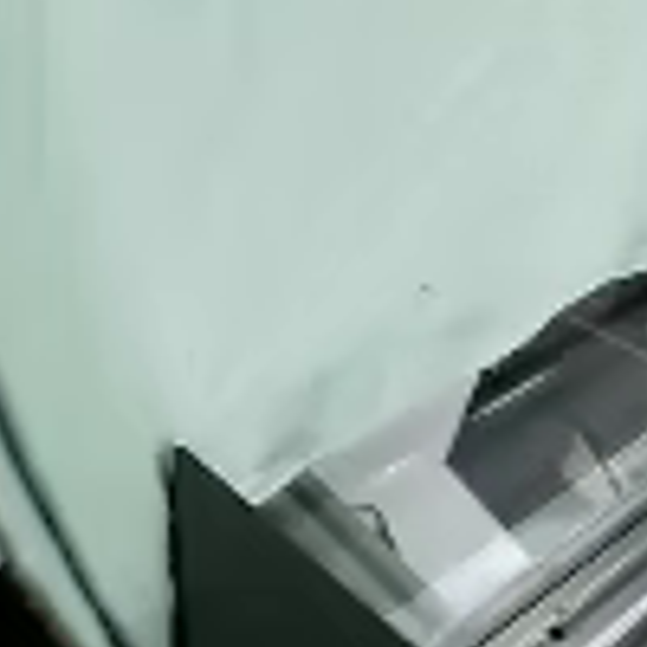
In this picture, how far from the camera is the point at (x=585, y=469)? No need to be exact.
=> 390 millimeters.
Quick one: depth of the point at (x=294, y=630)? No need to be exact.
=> The depth is 125 millimeters.
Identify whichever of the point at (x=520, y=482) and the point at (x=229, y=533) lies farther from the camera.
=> The farther one is the point at (x=520, y=482).
